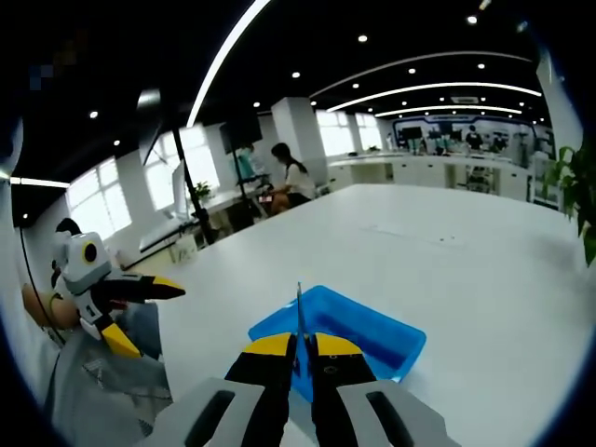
Give me the depth of the spot at pixel (x=408, y=178). Measure in meters. Just the number.

2.29

The spot at pixel (x=353, y=166): how much farther than the spot at pixel (x=440, y=320) (meters)? Just the number.

2.76

Can you tell how far the spot at pixel (x=303, y=114) is from the camera (meters)? Just the number.

3.62

distance from camera to the spot at pixel (x=167, y=155) (meters)? Just the number.

3.16

What's the range from the camera to the spot at pixel (x=372, y=237) (meters)? Just the number.

0.48

How far off is the spot at pixel (x=211, y=173) from whoever took this picture (meters)? Just the number.

3.86

Checking: how far is the spot at pixel (x=211, y=173) from the spot at pixel (x=440, y=320) (meters)? Just the number.

4.52

